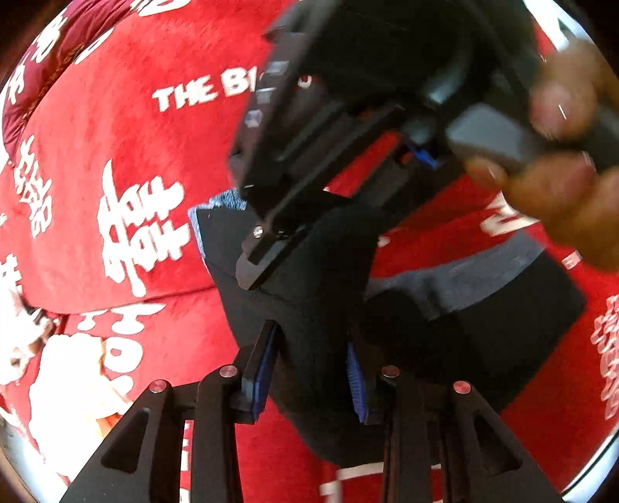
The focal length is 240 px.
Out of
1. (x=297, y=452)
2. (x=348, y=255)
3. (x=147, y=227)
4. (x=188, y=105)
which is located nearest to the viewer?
(x=348, y=255)

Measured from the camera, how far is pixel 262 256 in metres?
0.10

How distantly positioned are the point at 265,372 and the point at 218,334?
0.814 ft

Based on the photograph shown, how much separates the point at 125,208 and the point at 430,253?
0.46m

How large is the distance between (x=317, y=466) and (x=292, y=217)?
0.769ft

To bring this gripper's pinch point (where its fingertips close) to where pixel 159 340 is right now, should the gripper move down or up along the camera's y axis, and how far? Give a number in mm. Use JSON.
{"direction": "down", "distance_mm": 86}

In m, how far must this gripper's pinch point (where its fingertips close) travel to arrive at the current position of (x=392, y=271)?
0.22

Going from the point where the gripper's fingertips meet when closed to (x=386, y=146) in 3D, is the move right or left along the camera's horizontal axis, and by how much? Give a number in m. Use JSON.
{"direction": "right", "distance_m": 0.097}

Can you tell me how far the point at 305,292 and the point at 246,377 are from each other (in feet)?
0.17

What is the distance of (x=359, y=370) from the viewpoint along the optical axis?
0.08m

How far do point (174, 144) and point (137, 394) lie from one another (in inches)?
13.98

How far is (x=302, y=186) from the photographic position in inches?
3.07

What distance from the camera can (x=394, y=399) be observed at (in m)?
0.07

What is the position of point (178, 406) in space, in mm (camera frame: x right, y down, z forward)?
(-47, 51, 63)

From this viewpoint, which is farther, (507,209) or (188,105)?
(507,209)

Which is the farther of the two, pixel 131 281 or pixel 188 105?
pixel 131 281

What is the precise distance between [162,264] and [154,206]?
9.1cm

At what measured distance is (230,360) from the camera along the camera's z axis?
0.27 meters

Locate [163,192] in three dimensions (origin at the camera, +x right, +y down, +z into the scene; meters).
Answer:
(-0.212, -0.101, 0.282)

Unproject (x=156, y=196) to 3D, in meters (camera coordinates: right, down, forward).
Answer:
(-0.224, -0.095, 0.281)

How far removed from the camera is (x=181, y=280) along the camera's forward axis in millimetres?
334

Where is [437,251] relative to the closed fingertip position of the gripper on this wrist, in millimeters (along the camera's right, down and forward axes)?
(183, -51, 185)

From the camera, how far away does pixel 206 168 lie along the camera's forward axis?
285mm

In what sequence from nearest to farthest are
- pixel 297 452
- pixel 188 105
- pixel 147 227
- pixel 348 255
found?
pixel 348 255
pixel 297 452
pixel 188 105
pixel 147 227

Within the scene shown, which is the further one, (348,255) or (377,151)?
(377,151)

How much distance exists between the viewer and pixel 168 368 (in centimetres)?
26.5

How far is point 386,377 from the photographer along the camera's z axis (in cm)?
7.5
